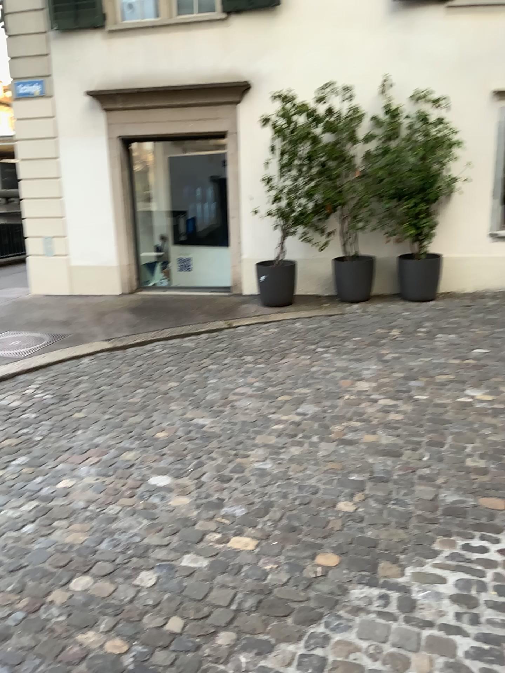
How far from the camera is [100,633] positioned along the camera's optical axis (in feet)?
6.58

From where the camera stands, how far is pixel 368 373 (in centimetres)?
453

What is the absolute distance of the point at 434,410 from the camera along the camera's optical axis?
3748mm

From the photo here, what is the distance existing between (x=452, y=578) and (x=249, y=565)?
795 millimetres

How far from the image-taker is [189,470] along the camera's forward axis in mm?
3137

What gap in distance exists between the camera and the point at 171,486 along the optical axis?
298cm

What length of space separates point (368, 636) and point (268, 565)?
0.52 metres

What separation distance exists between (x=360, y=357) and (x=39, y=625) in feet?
11.4

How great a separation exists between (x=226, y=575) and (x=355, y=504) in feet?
2.46

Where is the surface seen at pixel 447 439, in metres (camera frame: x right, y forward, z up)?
(1.14, 3.31, -0.62)

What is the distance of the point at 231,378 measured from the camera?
4.61 metres

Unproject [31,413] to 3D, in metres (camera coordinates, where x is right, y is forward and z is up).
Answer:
(-1.66, 4.20, -0.59)

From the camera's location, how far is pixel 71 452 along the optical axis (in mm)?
3479

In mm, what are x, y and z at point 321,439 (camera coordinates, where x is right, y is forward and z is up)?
(411, 3422, -638)

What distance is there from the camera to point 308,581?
219cm

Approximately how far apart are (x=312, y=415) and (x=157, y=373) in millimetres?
1649

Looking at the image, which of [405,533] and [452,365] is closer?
[405,533]

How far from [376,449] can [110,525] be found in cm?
152

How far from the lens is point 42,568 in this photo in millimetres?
2391
